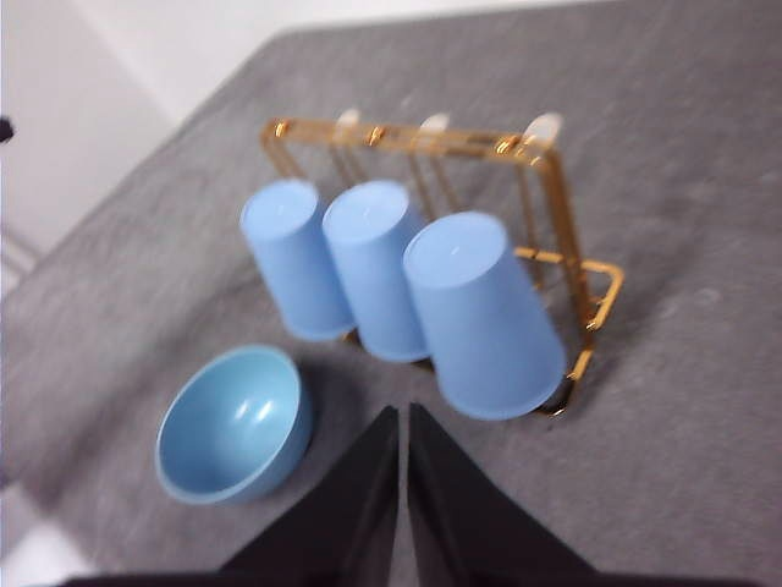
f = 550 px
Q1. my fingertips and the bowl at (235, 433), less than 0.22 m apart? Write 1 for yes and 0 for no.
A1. 0

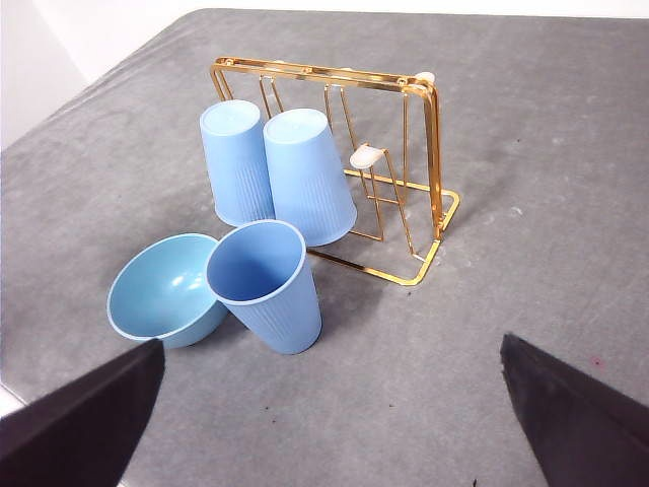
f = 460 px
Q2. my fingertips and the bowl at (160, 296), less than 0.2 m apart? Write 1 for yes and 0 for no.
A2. 0

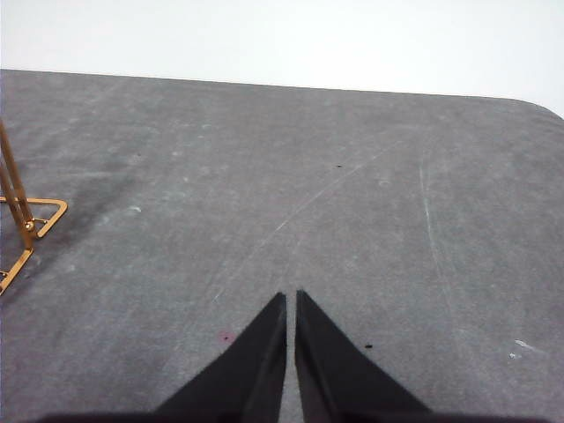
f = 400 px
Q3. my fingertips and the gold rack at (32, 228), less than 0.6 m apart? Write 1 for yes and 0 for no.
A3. 1

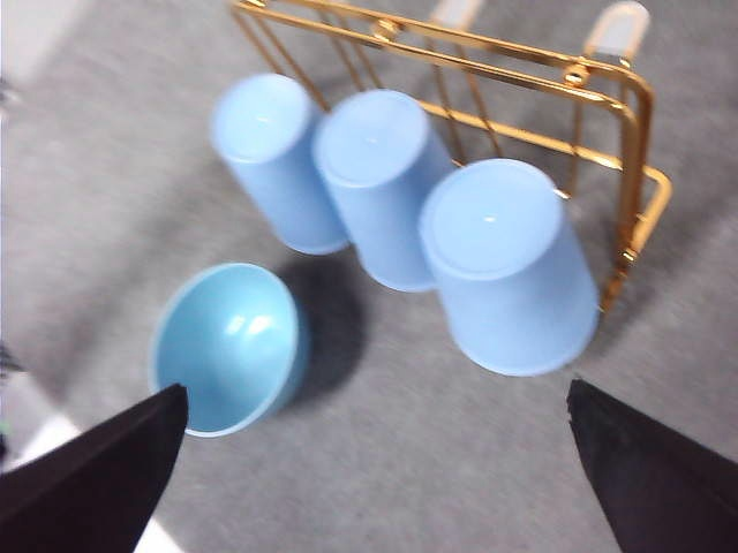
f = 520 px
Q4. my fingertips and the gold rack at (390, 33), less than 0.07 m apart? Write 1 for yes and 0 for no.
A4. 0

